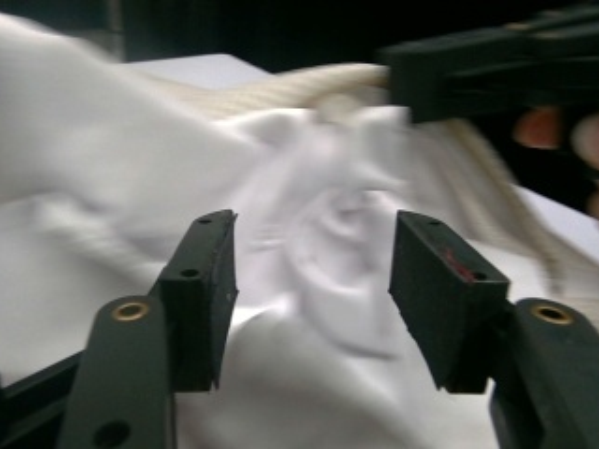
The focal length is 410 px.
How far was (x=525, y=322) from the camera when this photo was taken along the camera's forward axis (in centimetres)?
6.6

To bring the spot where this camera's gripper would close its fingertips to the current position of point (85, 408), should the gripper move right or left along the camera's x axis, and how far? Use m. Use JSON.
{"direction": "left", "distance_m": 0.029}

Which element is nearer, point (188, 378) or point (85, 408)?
point (85, 408)

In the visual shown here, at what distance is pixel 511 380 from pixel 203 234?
6.3 centimetres

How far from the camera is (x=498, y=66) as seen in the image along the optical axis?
0.409 feet

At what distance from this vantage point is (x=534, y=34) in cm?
12.5

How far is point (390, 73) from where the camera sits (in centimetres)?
13.4

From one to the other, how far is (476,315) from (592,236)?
0.328 meters

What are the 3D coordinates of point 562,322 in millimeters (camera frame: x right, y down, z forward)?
(41, 16, 66)

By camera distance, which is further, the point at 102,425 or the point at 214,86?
the point at 214,86

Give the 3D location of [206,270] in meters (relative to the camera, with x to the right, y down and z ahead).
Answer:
(-0.017, 0.008, 0.073)

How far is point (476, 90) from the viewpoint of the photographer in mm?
130

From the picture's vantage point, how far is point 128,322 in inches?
2.42

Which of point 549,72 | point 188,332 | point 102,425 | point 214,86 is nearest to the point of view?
point 102,425

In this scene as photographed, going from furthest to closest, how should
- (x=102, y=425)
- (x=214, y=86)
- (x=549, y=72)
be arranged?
(x=214, y=86), (x=549, y=72), (x=102, y=425)

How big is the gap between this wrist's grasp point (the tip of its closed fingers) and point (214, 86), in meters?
0.378

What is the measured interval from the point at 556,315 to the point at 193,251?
65mm

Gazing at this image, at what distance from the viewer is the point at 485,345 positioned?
2.93 inches

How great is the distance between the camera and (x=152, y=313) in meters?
0.064

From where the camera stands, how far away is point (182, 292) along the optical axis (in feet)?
0.230

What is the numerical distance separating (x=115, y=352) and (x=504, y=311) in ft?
0.209

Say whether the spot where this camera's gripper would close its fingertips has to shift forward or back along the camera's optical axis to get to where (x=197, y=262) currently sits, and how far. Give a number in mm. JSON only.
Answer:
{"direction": "back", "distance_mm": 38}

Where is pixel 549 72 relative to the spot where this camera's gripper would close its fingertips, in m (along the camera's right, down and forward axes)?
(0.070, -0.051, 0.010)

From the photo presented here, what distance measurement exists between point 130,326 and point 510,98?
12.8 centimetres

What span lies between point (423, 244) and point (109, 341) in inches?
2.48

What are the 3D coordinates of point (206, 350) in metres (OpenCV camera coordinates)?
(-0.017, 0.023, 0.074)
